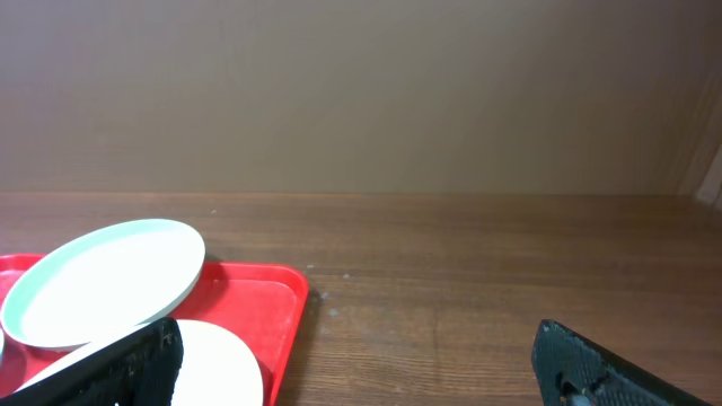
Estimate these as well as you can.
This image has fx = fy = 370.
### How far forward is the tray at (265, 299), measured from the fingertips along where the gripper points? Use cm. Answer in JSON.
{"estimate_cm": 23.6}

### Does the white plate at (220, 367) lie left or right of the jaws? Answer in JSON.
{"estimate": "left"}

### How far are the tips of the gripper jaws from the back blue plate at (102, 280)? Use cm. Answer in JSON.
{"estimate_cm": 42.3}

